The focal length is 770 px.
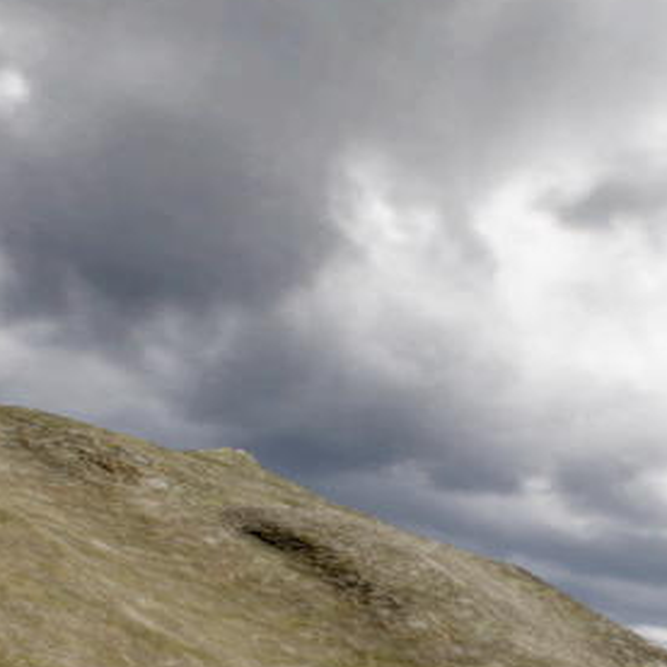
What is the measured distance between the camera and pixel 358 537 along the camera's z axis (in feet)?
112

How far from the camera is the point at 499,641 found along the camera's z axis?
26.6 meters

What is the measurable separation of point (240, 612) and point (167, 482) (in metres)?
16.7

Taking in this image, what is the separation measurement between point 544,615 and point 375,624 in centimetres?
1852

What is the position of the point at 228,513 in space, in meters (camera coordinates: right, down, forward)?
(-4.88, 8.79, 36.31)

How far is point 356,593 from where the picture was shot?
2807cm

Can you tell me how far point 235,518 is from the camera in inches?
1399

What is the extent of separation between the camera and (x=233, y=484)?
51.6 meters

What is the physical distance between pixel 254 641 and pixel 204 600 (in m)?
3.09

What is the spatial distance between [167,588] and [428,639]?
29.2 ft

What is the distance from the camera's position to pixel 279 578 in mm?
28255

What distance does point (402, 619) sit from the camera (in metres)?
26.2

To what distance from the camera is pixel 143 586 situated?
71.8 ft

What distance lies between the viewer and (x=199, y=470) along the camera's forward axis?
166 ft

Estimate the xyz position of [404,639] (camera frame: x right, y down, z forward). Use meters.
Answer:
(2.41, 10.44, 24.58)

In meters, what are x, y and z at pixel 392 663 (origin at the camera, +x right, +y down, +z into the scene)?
(1.84, 10.42, 22.67)

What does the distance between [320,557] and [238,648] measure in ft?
40.9
